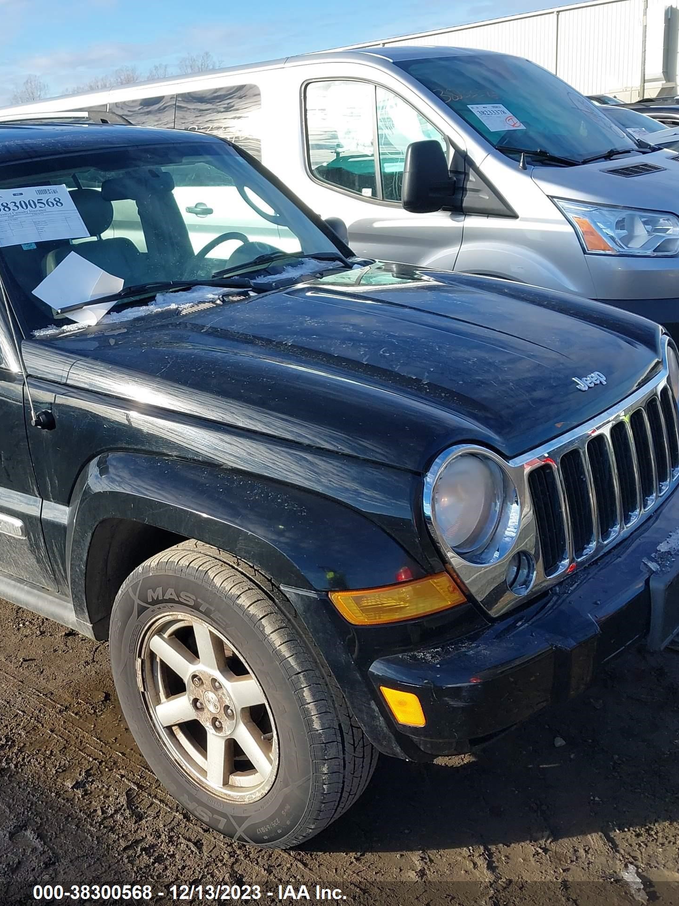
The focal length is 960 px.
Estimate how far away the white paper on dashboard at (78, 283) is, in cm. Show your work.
Edges: (50, 272), (111, 307)
True size ≈ 23.8 cm
Size in pixels = √((111 − 50)² + (307 − 272)²) = 70 px
Distance = focal length × true size / size in pixels = 960 × 23.8 / 70 = 326.4 cm
